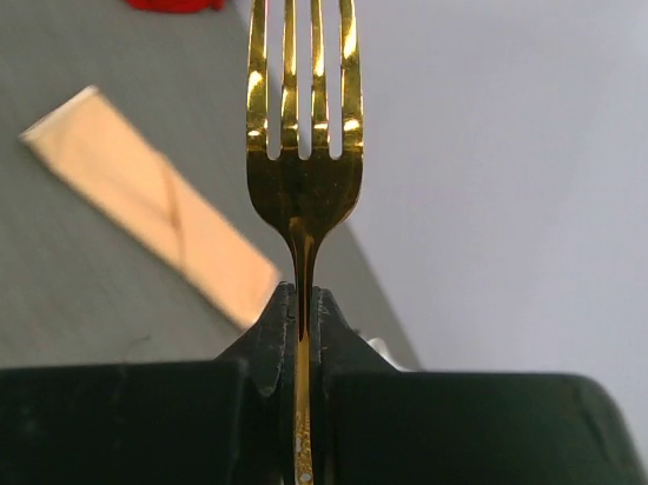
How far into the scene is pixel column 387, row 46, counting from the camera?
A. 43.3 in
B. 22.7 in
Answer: B.
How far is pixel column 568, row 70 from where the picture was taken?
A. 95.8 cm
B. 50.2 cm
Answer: B.
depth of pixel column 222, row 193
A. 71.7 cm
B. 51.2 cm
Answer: B.
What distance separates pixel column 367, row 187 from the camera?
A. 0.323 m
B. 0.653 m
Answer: B.
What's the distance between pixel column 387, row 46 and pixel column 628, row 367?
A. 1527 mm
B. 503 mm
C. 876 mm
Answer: B.
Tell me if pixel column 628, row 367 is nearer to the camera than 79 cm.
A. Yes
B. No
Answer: A.
